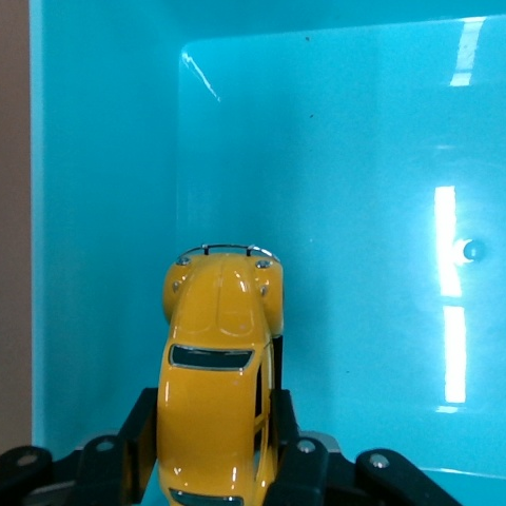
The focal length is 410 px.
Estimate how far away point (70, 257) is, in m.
0.141
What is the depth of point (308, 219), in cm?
20.8
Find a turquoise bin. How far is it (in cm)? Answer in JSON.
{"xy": [384, 142], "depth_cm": 19.9}
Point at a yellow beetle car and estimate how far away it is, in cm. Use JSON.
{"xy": [222, 295], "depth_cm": 15.0}
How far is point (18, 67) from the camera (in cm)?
24.1
